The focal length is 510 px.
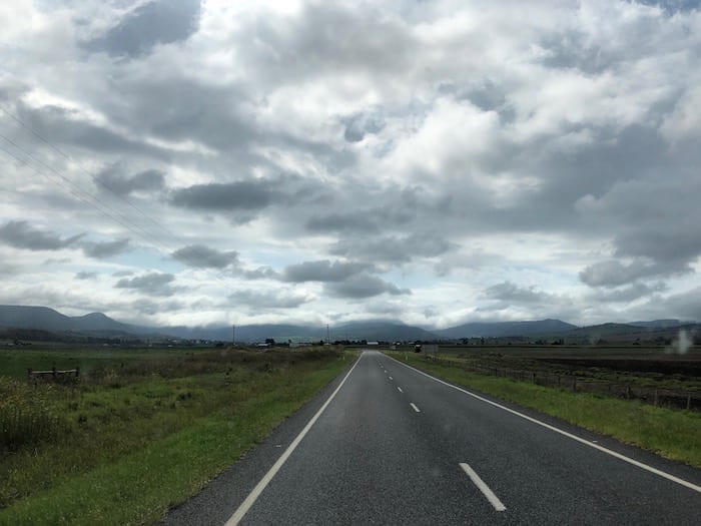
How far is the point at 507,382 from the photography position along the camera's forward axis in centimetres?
3219

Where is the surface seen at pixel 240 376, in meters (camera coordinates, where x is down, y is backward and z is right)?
(9.37, -42.50, -9.08)

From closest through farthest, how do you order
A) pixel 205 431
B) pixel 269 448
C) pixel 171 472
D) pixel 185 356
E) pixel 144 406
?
1. pixel 171 472
2. pixel 269 448
3. pixel 205 431
4. pixel 144 406
5. pixel 185 356

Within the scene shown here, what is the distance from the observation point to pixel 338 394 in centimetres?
2555

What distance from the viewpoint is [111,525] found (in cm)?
621

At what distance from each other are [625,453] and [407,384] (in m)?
21.5

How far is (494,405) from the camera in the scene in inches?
782

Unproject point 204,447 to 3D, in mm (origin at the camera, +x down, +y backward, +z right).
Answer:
(4157, -11578, -3287)

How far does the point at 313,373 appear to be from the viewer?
44.9 m

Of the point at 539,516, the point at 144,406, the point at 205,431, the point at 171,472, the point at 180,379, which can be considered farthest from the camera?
the point at 180,379

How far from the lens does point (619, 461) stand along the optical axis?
9.70m

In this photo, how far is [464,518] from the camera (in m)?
6.32

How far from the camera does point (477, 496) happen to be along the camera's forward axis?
729cm

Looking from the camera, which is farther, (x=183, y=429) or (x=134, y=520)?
(x=183, y=429)

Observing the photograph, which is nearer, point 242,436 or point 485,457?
point 485,457

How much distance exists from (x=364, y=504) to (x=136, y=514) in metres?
2.98

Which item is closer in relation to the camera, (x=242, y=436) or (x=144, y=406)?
(x=242, y=436)

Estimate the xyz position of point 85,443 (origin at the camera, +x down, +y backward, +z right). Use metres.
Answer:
(4.79, -13.64, -7.04)

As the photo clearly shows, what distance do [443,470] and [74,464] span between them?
25.7ft

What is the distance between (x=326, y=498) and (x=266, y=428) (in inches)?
297

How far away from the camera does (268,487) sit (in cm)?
805

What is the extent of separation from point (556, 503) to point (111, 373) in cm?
3858

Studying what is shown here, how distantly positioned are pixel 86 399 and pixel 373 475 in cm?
1989
